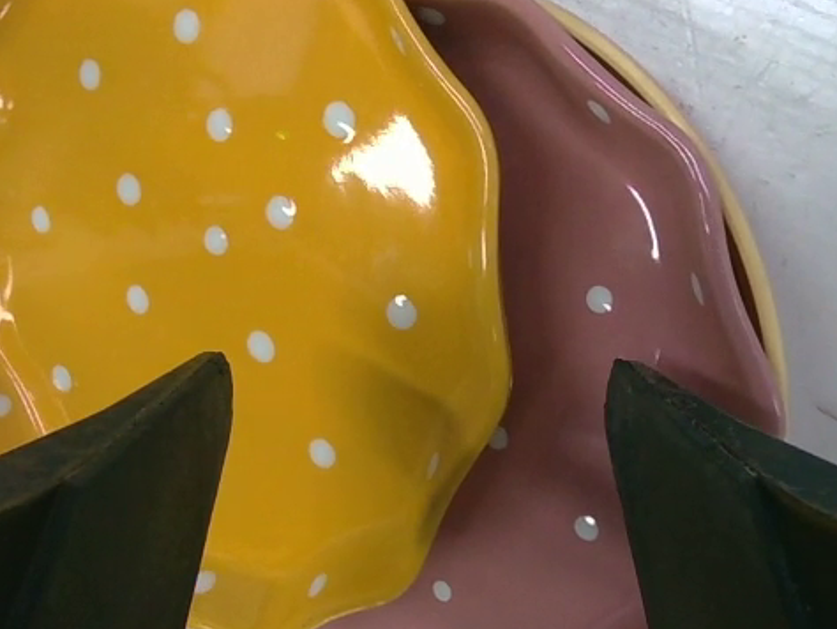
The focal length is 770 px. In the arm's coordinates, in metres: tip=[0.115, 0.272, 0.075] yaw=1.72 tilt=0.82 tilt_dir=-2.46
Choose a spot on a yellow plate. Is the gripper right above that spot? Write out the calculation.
Yellow plate: at (191, 96)
Where the gripper would land: (456, 348)
Offset right in the image ≈ -0.073 m
Offset up in the image ≈ 0.054 m
Image right, in the arm's axes = (cos(yaw), sin(yaw)) = (cos(1.72), sin(1.72)) = (-0.149, 0.989)
Image up, in the arm's axes = (-sin(yaw), cos(yaw)) = (-0.989, -0.149)
Move = offset right × image right + offset up × image up = -0.073 × (-0.149, 0.989) + 0.054 × (-0.989, -0.149) = (-0.043, -0.080) m
Target = tip + move = (0.115, 0.272) + (-0.043, -0.080) = (0.072, 0.192) m
Distance to move = √((-0.043)² + (-0.080)²) = 0.091 m
Lined up (within 0.02 m)? 0.091 ≥ 0.02, so no
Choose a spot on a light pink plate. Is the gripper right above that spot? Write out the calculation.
Light pink plate: at (512, 626)
Where the gripper would land: (456, 348)
Offset right in the image ≈ 0.011 m
Offset up in the image ≈ -0.070 m
Image right, in the arm's axes = (cos(yaw), sin(yaw)) = (cos(1.72), sin(1.72)) = (-0.149, 0.989)
Image up, in the arm's axes = (-sin(yaw), cos(yaw)) = (-0.989, -0.149)
Move = offset right × image right + offset up × image up = 0.011 × (-0.149, 0.989) + (-0.070) × (-0.989, -0.149) = (0.068, 0.021) m
Target = tip + move = (0.115, 0.272) + (0.068, 0.021) = (0.183, 0.293) m
Distance to move = √(0.068² + 0.021²) = 0.071 m
Lined up (within 0.02 m)? 0.071 ≥ 0.02, so no
